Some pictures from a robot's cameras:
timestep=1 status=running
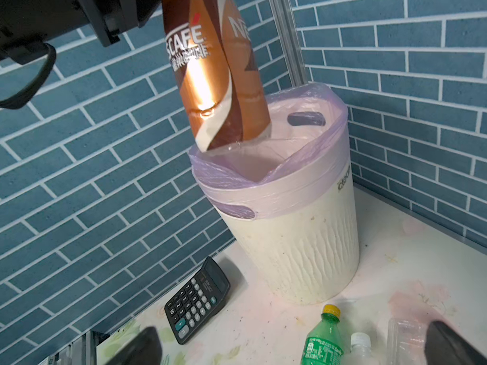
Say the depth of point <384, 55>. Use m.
0.458 m
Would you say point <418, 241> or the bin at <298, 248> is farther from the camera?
Point <418, 241>
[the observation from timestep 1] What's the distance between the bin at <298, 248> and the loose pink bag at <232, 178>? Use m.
0.152 m
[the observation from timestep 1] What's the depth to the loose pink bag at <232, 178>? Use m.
0.370 m
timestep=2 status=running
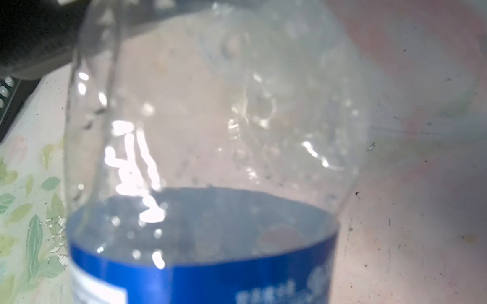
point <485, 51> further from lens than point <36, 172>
No
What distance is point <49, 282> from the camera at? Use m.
0.262 m
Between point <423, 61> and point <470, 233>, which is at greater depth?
Point <423, 61>
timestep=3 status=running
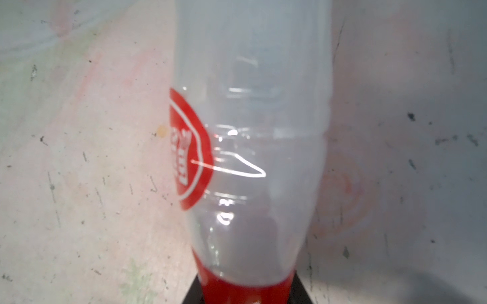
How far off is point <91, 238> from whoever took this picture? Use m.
0.128 m
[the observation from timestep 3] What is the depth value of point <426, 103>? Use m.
0.102 m
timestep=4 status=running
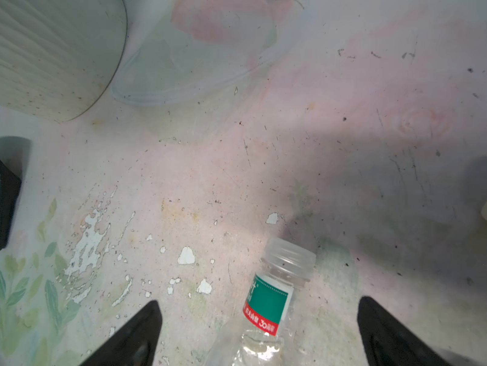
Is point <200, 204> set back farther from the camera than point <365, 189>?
Yes
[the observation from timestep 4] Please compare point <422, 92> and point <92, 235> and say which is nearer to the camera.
Point <422, 92>
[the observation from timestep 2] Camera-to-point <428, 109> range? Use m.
0.244 m
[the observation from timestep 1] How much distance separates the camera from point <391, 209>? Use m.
0.594 m
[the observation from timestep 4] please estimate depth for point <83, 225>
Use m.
0.287 m
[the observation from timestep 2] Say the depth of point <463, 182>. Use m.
0.224 m
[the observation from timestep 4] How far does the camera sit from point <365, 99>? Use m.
0.178 m
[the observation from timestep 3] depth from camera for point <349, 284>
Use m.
0.110 m
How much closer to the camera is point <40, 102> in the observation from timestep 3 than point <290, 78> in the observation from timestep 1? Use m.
0.591 m
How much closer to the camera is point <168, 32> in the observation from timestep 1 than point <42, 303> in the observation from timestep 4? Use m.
0.103 m
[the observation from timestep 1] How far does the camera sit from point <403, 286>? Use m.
0.459 m
